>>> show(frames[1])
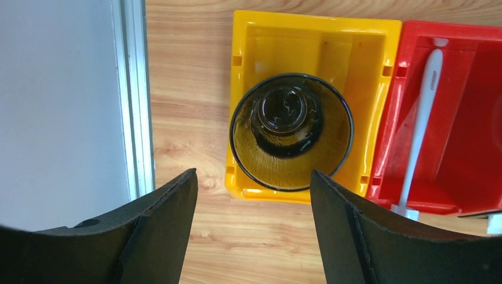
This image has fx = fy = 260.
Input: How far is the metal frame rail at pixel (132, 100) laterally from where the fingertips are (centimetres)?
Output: Left by 15.7 cm.
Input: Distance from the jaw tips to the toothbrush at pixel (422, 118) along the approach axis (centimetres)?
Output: ~9.4 cm.
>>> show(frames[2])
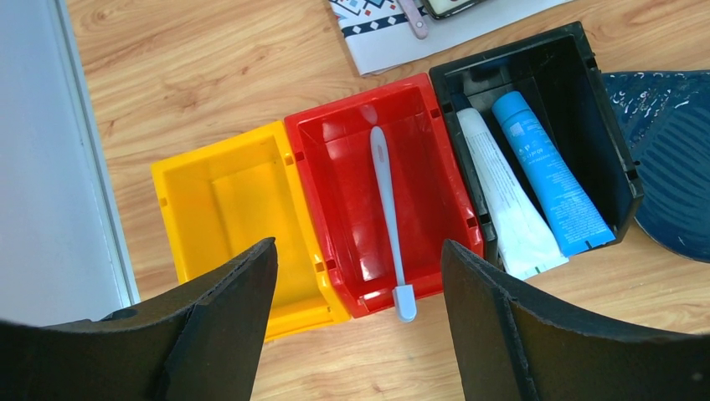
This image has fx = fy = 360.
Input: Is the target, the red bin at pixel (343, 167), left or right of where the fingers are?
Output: Left.
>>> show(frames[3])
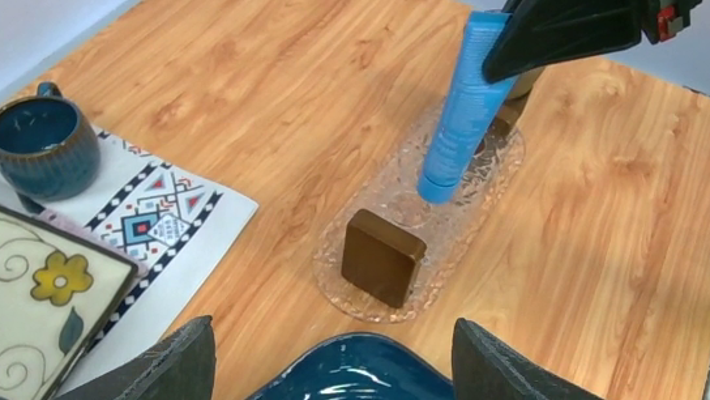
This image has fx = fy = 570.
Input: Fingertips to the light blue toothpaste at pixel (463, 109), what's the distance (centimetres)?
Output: ~23.6 cm.
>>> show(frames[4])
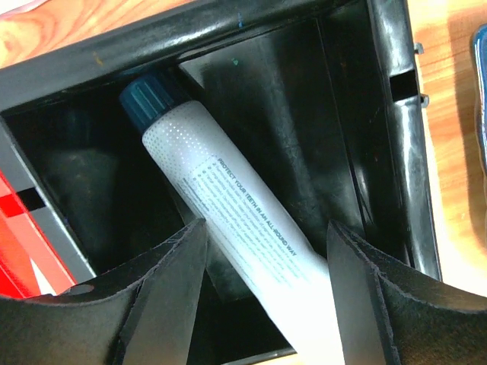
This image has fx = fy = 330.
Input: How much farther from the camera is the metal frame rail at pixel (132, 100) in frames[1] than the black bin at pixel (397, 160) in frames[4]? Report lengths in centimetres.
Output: 22.8 cm.
